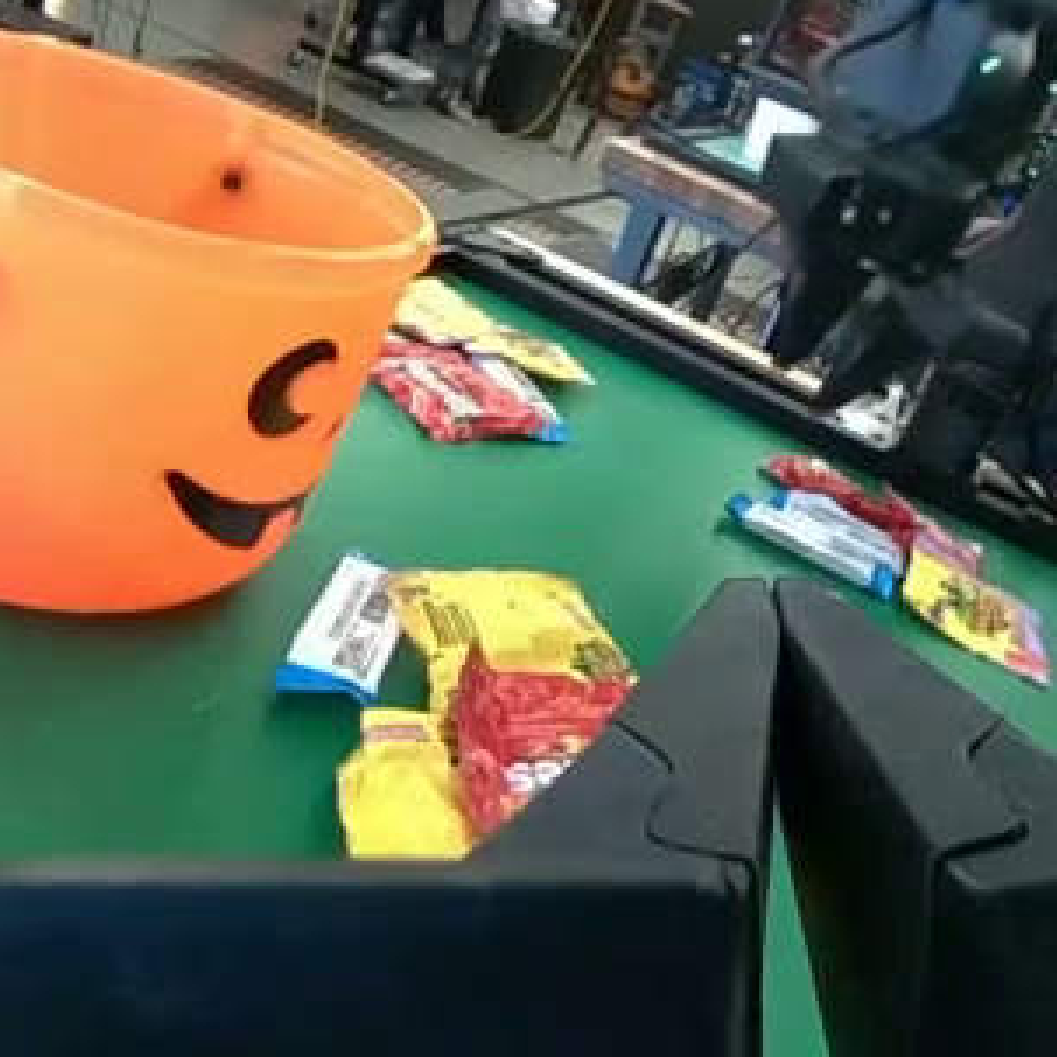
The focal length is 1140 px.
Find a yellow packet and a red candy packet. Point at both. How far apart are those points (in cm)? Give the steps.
Yellow packet: at (400, 806), depth: about 30.4 cm
Red candy packet: at (463, 404), depth: about 58.0 cm
Difference across the image: about 12.1 cm
Depth difference = 58.0 - 30.4 = 27.6 cm
Total distance = sqrt(difference across the image^2 + depth difference^2) = sqrt(12.1^2 + 27.6^2) = 30.1 cm
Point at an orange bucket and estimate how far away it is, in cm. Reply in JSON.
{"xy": [64, 442], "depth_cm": 28.9}
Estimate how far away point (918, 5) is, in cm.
46.1
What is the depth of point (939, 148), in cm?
51.1
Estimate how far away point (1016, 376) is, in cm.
71.2
